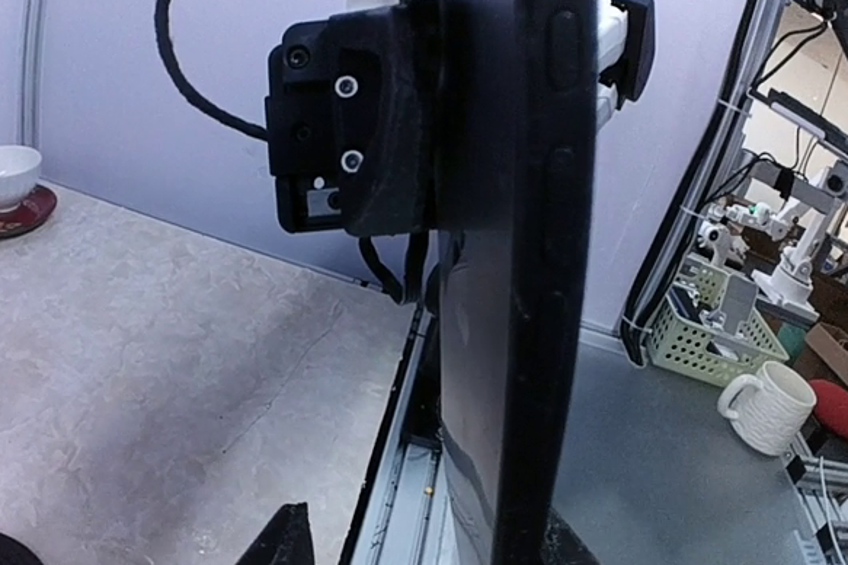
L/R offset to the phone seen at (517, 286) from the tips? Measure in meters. right by 0.011
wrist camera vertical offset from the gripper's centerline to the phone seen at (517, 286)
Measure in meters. up by 0.060
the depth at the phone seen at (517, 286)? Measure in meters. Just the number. 0.057
